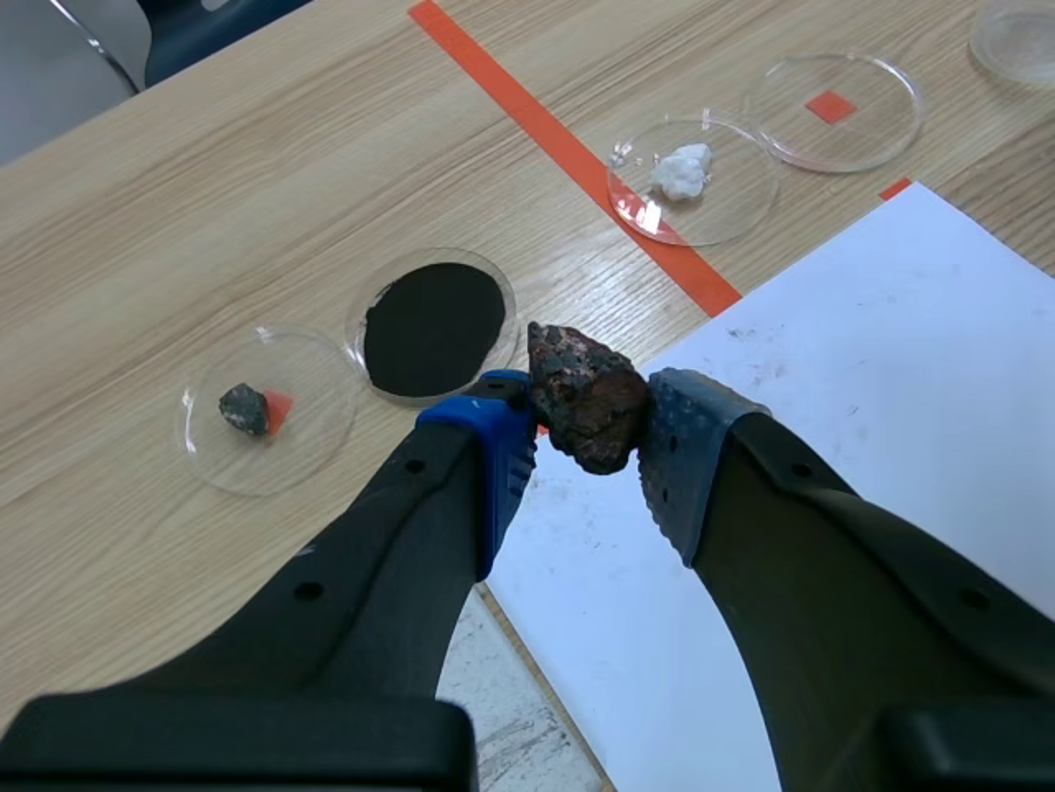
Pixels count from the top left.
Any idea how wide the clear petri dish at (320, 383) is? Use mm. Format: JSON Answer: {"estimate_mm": 93}
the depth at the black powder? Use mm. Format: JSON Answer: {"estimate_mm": 334}
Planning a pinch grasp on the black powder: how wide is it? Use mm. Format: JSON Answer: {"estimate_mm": 72}
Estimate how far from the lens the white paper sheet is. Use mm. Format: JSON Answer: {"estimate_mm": 298}
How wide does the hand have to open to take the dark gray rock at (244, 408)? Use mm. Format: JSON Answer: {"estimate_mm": 25}
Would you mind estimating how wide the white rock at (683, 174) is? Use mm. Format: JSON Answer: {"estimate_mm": 28}
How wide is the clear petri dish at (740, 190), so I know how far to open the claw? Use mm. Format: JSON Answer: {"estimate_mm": 92}
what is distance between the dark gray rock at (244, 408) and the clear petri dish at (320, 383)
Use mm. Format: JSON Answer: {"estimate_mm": 39}
